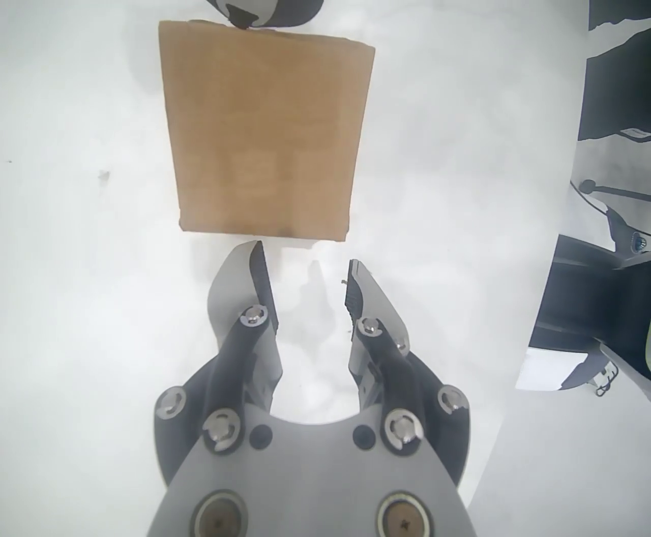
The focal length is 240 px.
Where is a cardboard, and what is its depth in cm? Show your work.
Position in the image: (265, 111)
Edges: (253, 234), (267, 30)
Apparent size = sqrt((267 - 253)^2 + (234 - 30)^2) = 204 px
Physical size: about 8.3 cm
Distance = focal length * physical size / apparent size = 240 * 8.3 / 204 = 9.8 cm
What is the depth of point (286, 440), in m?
0.06
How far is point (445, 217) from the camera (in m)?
0.22
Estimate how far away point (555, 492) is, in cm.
124.9
